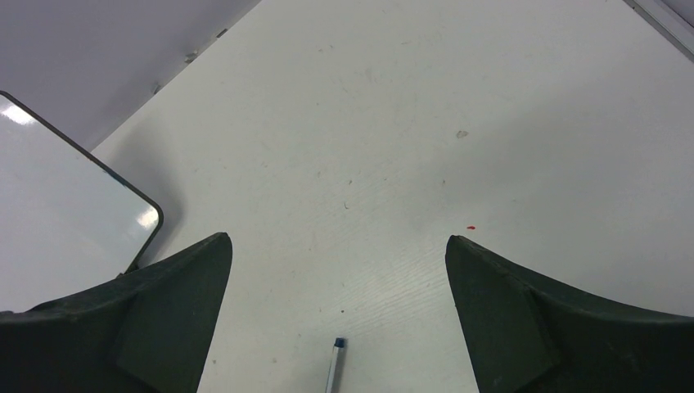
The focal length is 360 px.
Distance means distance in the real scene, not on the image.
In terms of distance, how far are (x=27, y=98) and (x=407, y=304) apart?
72.1 cm

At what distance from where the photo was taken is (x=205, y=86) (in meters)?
0.58

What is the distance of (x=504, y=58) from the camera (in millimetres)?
362

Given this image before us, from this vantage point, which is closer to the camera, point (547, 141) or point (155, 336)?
point (155, 336)

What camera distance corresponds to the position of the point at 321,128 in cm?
44.9

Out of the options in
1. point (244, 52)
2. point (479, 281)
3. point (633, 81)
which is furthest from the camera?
point (244, 52)

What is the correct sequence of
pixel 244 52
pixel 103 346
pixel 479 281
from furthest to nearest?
pixel 244 52 > pixel 479 281 > pixel 103 346

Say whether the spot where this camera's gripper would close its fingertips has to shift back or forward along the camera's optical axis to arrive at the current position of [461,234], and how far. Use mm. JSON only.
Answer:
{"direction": "forward", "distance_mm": 192}

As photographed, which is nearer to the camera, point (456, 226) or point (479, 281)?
point (479, 281)

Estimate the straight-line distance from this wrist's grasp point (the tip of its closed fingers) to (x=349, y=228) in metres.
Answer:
0.25

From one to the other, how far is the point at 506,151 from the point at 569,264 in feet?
0.38

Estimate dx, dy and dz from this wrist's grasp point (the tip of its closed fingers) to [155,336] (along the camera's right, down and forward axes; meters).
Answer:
(-0.044, 0.017, -0.061)

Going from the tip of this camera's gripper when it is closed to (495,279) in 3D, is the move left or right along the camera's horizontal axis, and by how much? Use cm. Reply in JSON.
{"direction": "right", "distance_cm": 4.6}

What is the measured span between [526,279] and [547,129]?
287 millimetres

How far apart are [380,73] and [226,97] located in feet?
0.84

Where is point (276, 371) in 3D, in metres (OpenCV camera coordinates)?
(-0.077, 0.197, 0.397)

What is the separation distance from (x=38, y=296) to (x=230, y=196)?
13.17 inches

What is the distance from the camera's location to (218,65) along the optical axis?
1.893 feet

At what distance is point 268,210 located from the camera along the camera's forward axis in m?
0.46

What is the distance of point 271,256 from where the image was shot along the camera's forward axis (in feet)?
1.43

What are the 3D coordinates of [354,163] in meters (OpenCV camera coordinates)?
(0.012, -0.038, 0.414)

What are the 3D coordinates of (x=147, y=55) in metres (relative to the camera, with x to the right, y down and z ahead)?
(-0.348, -0.249, 0.622)

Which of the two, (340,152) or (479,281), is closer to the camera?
(479,281)

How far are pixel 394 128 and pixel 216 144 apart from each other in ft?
0.92

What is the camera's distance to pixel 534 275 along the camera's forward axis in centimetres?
9.4

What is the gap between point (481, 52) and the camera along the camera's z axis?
14.76 inches

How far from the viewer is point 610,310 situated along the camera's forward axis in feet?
0.22
